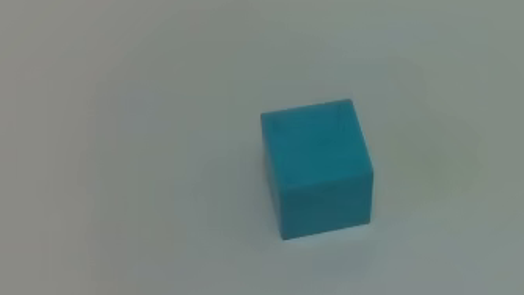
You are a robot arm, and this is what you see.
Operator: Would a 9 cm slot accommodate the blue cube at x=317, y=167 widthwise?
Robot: Yep
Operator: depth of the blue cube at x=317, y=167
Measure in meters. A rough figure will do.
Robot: 0.37 m
